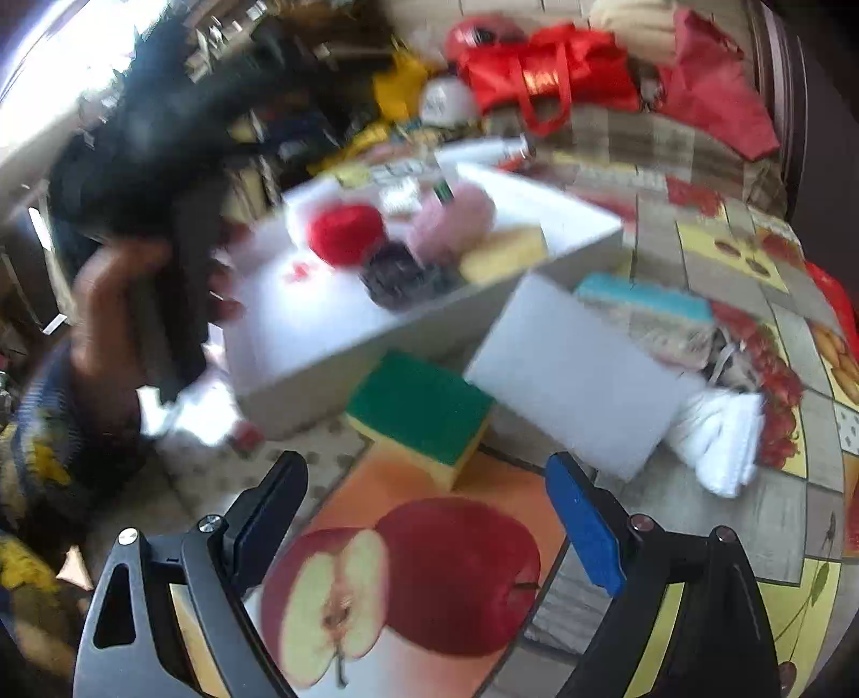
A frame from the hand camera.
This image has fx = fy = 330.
Give the 3D coordinates of the scouring sponge relative to the camera origin, in m, with the axis convention x forward, y left, z up.
Answer:
[0.135, 0.003, -0.021]
